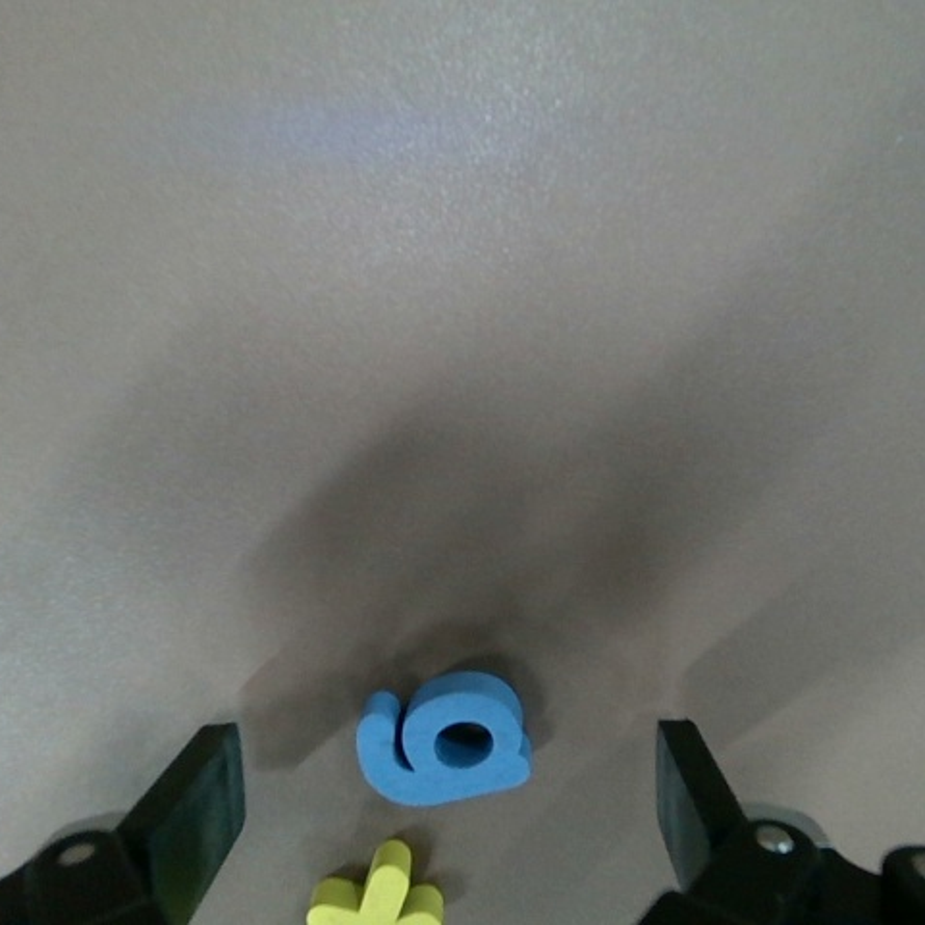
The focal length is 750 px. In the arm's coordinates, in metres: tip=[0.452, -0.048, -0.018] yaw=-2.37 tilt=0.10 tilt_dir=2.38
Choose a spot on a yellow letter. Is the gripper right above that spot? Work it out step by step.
Yellow letter: at (376, 895)
Spot straight below the gripper: (450, 737)
Gap right in the image ≈ -0.014 m
Gap up in the image ≈ -0.026 m
Image right, in the arm's axes = (cos(yaw), sin(yaw)) = (cos(-2.37), sin(-2.37)) = (-0.717, -0.697)
Image up, in the arm's axes = (-sin(yaw), cos(yaw)) = (0.697, -0.717)
Move = gap right × image right + gap up × image up = -0.014 × (-0.717, -0.697) + (-0.026) × (0.697, -0.717) = (-0.008, 0.028) m
Goal = tip + move = (0.452, -0.048) + (-0.008, 0.028) = (0.444, -0.020) m
Length of the move = √((-0.008)² + 0.028²) = 0.029 m
Lined up (within 0.02 m)? 0.029 ≥ 0.02, so no
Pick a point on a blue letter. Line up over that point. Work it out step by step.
Blue letter: at (448, 737)
Spot straight below the gripper: (450, 737)
Gap right in the image ≈ 0.001 m
Gap up in the image ≈ 0.008 m
Image right, in the arm's axes = (cos(yaw), sin(yaw)) = (cos(-2.37), sin(-2.37)) = (-0.717, -0.697)
Image up, in the arm's axes = (-sin(yaw), cos(yaw)) = (0.697, -0.717)
Move = gap right × image right + gap up × image up = 0.001 × (-0.717, -0.697) + 0.008 × (0.697, -0.717) = (0.005, -0.006) m
Goal = tip + move = (0.452, -0.048) + (0.005, -0.006) = (0.457, -0.054) m
Length of the move = √(0.005² + (-0.006)²) = 0.008 m
Lined up to begin with (within 0.02 m)? 0.008 < 0.02, so yes
